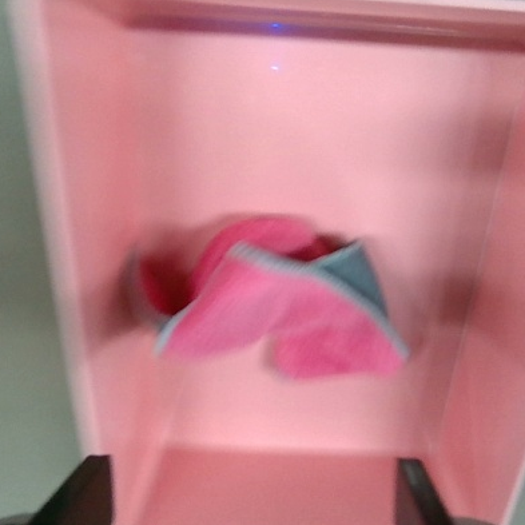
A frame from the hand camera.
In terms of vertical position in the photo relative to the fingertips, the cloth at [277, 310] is further up.
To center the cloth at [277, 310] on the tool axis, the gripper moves 0.3 cm to the right and 2.7 cm up.
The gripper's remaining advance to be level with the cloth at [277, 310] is 15.1 cm.
